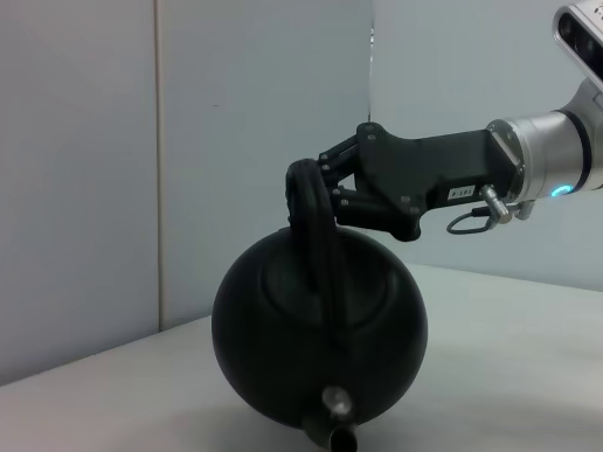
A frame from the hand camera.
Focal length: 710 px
(1) How far would I have to move to get from the point at 132,175 to the teapot located at 317,334 in a straight line (mm)?
Solution: 313 millimetres
(2) From the camera's point of view, is the point at 98,381 or the teapot located at 317,334 farther away?
Solution: the point at 98,381
(3) Distance of the point at 2,353 from the lens (mm)?
Solution: 540 millimetres
(4) Please report the distance between the lens and the point at 132,175. Use mm.
Solution: 619 millimetres
